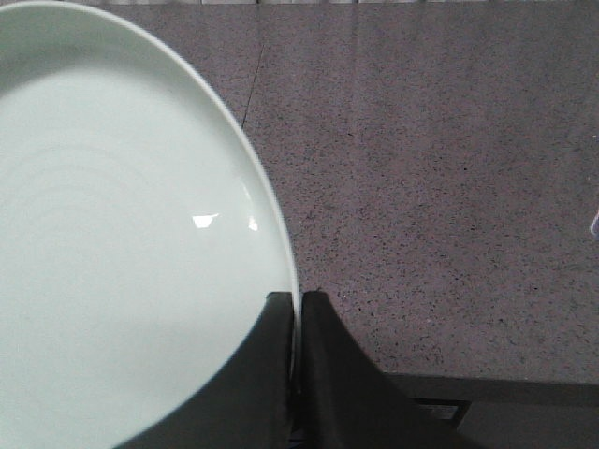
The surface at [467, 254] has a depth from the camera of 36.8 cm.
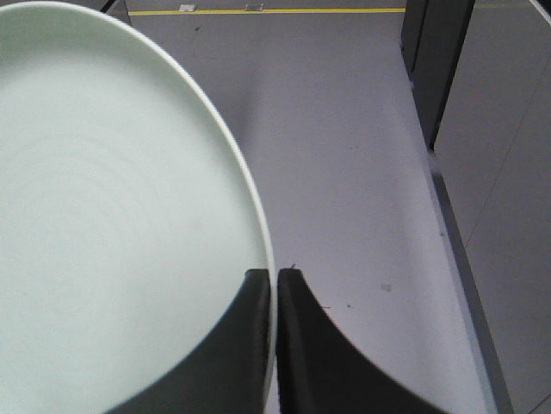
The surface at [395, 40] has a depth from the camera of 219.1 cm.
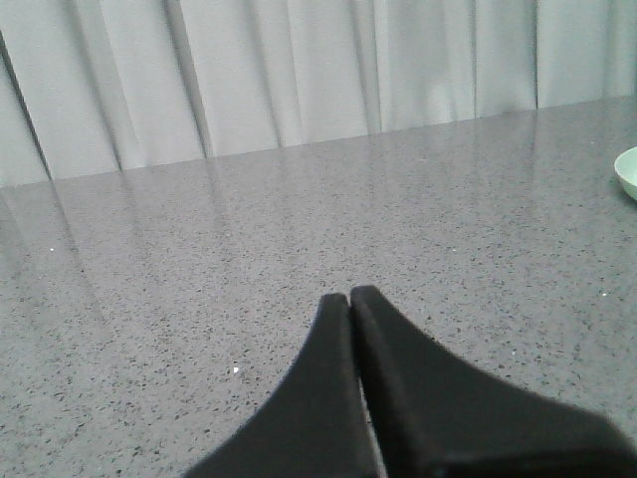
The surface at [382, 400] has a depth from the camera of 8.5 cm.
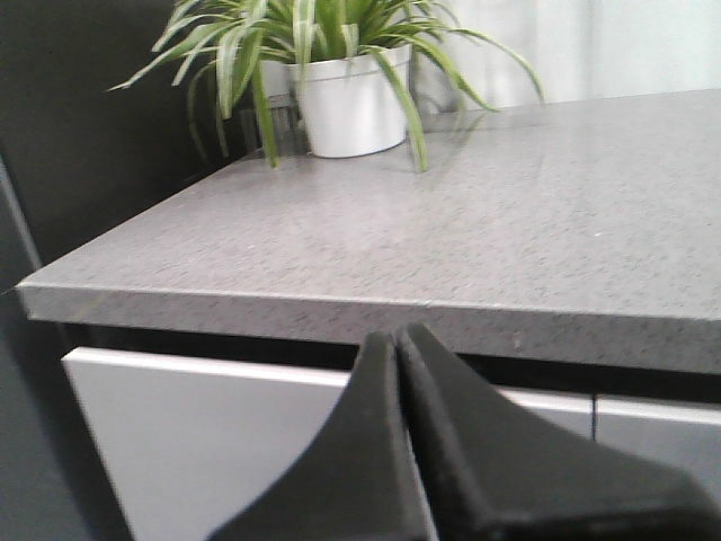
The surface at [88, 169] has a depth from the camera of 60.6 cm.
